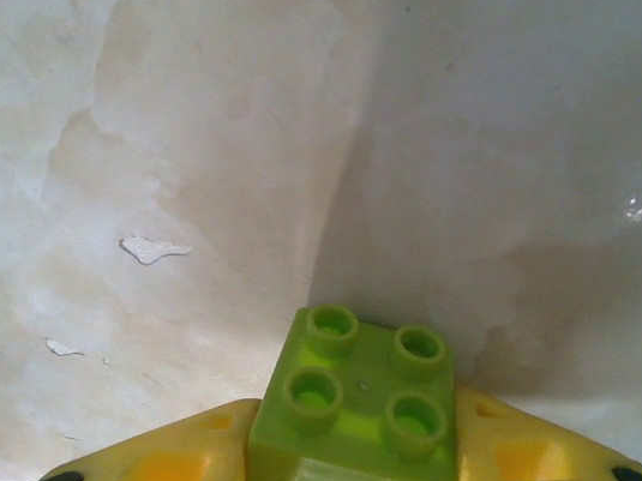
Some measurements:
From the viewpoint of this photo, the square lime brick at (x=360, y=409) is 77 mm away.
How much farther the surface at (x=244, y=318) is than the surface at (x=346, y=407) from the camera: 29 mm.
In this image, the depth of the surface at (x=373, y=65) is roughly 71 mm.
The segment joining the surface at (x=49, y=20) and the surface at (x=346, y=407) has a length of 84 mm.
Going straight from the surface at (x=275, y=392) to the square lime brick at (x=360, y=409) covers 14 mm.
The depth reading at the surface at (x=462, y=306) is 88 mm.
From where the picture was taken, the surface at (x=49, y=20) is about 83 mm away.
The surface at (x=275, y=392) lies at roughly 78 mm from the camera.
